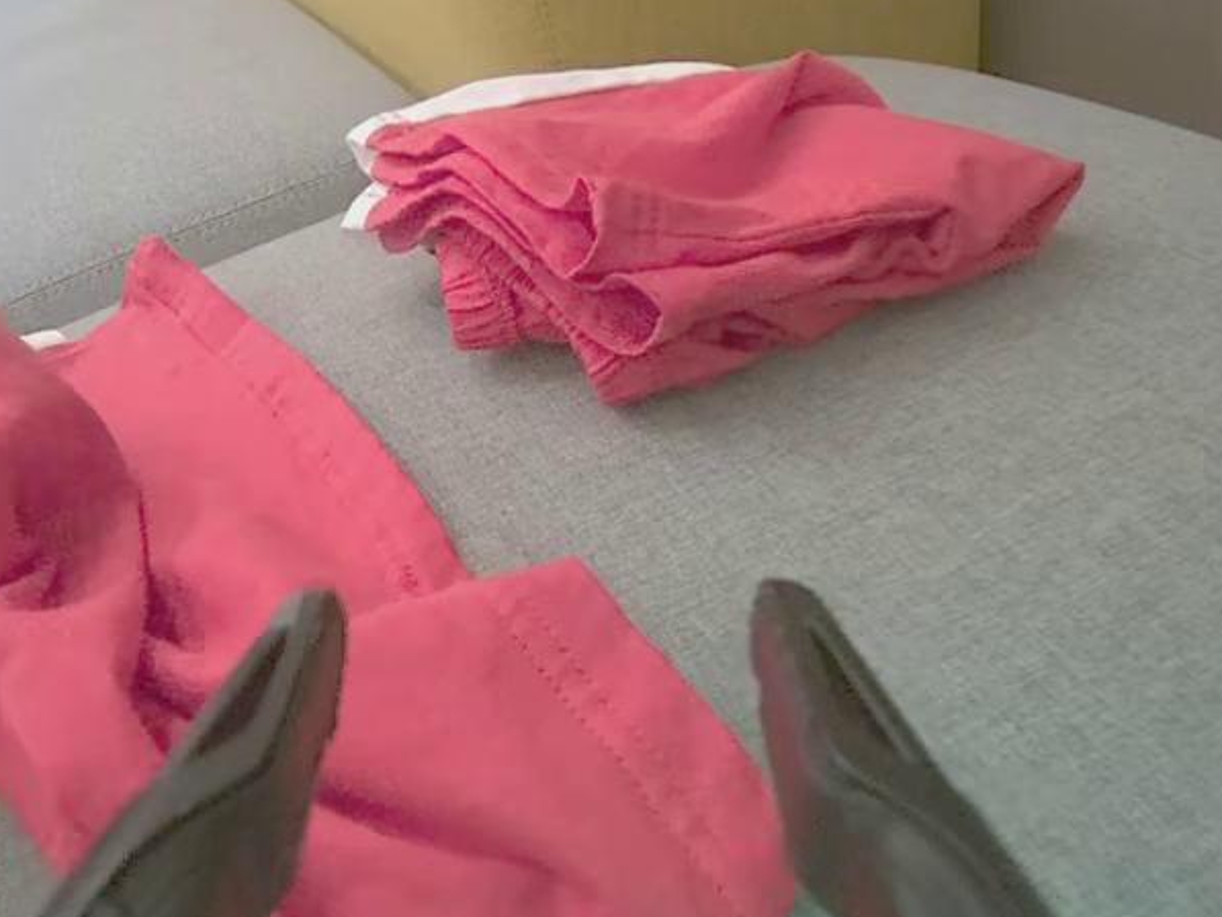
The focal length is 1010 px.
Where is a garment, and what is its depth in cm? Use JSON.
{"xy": [672, 213], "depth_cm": 21.8}
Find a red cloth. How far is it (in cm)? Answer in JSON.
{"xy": [545, 889], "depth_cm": 14.8}
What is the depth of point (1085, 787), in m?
0.155
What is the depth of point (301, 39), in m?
0.807
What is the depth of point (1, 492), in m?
0.202
